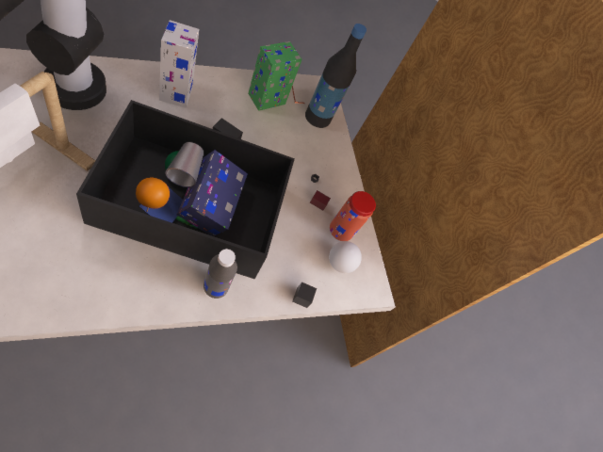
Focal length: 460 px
the box at pixel 213,195 depth (from camera): 97 centimeters
point-to-point distance the block at pixel 319,200–the spot at pixel 139,122: 46 centimeters
distance camera to the spot at pixel 163,66: 105 centimeters
the box at pixel 213,195 to the spot at pixel 312,65 straight line: 175 centimeters
the jar at pixel 352,216 depth (from camera): 101 centimeters
the spot at pixel 111,48 vs the block at pixel 319,200 farther: the spot at pixel 111,48
nearer item, the spot at pixel 246,59 vs the spot at pixel 339,168: the spot at pixel 339,168
